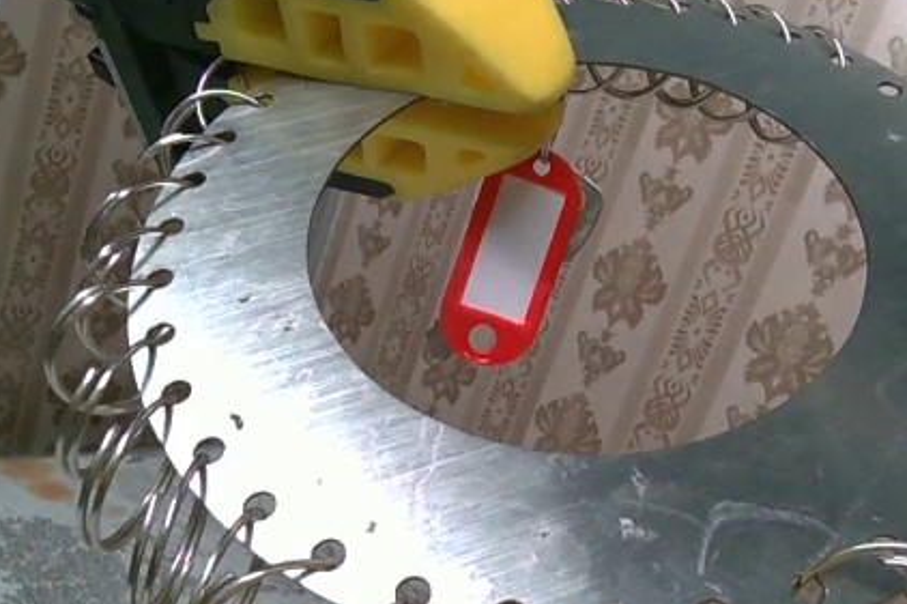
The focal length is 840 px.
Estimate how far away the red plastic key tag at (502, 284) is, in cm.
17.9
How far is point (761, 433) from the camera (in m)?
0.11
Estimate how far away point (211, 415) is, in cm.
11.0
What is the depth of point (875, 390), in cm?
11.0
